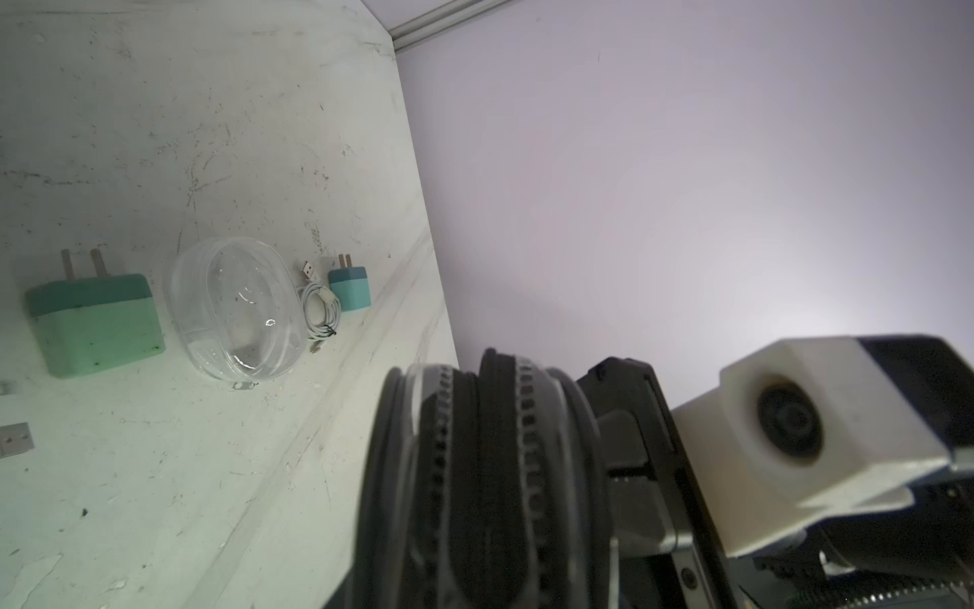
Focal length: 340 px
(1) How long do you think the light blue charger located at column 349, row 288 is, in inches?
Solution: around 2.5 in
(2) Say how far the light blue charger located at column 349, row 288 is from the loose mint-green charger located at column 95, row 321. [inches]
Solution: around 8.6 in
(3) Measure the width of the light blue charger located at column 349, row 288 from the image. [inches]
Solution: around 1.6 in
